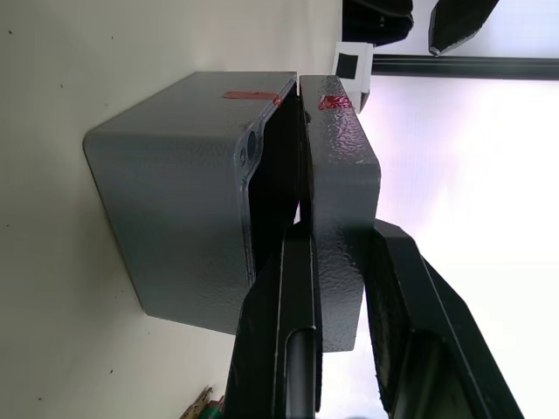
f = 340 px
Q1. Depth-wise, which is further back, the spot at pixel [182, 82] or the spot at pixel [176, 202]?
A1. Probably the spot at pixel [182, 82].

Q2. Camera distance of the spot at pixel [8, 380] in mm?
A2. Close to 69 mm.

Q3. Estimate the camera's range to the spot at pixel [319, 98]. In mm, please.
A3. Approximately 125 mm.

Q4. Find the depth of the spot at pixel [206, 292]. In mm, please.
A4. About 102 mm.

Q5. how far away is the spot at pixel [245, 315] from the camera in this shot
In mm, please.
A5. I'd say 64 mm.

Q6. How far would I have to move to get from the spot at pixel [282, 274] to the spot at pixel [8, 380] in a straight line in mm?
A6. My estimate is 61 mm.

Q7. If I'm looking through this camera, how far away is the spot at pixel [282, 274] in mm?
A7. It's 71 mm away.

